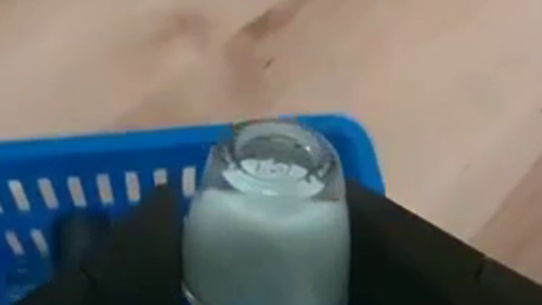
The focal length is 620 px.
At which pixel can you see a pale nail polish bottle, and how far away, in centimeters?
(264,248), 8.5 centimeters

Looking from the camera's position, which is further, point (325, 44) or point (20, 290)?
point (325, 44)

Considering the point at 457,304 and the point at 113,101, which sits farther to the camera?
the point at 113,101

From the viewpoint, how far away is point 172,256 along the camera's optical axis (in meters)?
0.083

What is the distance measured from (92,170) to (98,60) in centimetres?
8.3

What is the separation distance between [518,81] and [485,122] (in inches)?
0.90

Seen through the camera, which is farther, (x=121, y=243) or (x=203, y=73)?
(x=203, y=73)

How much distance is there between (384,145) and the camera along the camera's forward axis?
0.695ft

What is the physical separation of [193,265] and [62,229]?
0.244ft

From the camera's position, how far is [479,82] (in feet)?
0.742

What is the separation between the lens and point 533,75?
0.231m

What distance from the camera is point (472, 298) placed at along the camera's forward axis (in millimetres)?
69

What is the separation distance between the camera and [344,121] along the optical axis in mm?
144

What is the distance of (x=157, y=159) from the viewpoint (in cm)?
14.1

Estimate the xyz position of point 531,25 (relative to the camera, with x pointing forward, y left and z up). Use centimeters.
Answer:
(24.0, -9.7, 4.8)

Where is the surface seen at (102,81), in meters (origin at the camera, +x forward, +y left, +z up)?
(0.209, 0.059, 0.025)

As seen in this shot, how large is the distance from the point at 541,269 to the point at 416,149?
0.051 meters

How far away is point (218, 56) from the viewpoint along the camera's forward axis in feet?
0.715
